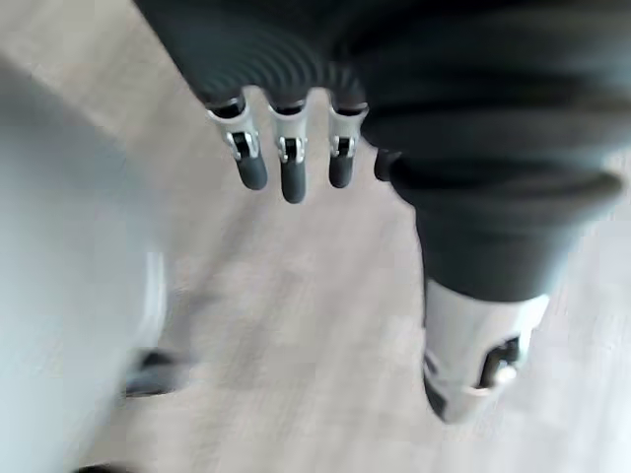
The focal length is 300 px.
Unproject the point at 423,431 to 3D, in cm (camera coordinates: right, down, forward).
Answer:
(21.1, 39.8, 63.9)

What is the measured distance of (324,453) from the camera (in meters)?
0.54

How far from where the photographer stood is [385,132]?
6.3cm

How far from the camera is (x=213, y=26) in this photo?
64 mm

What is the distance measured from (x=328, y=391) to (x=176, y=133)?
1.657ft

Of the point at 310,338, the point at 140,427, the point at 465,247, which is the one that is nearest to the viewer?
the point at 465,247

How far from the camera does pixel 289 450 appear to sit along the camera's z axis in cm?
50.7

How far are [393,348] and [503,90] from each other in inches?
24.72

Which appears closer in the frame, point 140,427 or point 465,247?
point 465,247

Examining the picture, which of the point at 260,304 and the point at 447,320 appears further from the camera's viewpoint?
the point at 260,304

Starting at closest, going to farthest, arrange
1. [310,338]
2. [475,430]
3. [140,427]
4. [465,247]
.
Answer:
[465,247]
[140,427]
[310,338]
[475,430]

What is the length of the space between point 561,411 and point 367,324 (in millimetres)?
784

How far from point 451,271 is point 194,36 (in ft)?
0.26

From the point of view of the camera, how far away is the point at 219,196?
48.1cm

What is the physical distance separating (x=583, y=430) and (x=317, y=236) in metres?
1.13

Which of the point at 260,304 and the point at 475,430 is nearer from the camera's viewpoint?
the point at 260,304

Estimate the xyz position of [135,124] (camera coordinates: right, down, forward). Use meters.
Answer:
(-0.275, -0.175, 0.438)

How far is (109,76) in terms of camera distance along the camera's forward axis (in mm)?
429

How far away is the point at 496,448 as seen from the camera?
0.74 metres

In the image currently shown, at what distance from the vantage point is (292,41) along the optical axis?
61 millimetres

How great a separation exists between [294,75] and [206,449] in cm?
54.1

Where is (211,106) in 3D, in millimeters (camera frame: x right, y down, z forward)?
(-43, -53, 115)

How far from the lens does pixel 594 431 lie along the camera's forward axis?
3.269 feet
